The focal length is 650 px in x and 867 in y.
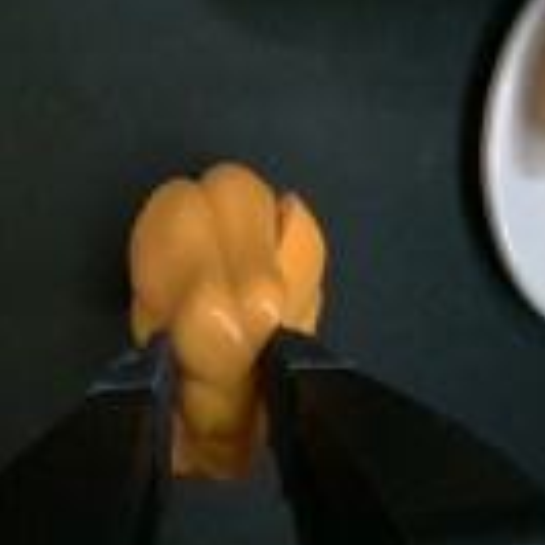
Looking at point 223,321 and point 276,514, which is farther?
point 276,514

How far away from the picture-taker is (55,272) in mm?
200

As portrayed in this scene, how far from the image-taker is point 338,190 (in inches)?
8.60

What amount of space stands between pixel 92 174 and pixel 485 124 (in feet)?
0.417

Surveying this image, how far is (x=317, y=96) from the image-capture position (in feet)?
0.703

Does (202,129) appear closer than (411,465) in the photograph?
No

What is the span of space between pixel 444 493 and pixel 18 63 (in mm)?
164

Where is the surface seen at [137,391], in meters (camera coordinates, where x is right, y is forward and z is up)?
(-0.023, 0.109, -0.015)

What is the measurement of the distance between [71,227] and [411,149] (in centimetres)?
11.4

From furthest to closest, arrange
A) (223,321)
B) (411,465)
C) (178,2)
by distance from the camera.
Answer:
(178,2), (223,321), (411,465)

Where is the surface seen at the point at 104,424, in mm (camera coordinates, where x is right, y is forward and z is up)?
(-26, 98, -18)

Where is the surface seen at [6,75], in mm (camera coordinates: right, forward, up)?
(-82, 191, 46)

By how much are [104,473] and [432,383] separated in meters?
0.167

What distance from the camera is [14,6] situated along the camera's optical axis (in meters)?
0.190

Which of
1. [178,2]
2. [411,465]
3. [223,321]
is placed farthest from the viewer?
[178,2]

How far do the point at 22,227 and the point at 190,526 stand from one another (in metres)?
0.094

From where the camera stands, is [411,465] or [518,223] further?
[518,223]

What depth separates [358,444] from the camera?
93 mm

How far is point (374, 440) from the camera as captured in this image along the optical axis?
9.4 cm

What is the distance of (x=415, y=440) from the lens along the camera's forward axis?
94 mm

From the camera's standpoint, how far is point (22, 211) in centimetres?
19.6

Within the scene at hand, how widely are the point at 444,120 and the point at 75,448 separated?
169mm

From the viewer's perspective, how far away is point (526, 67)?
21.6 centimetres
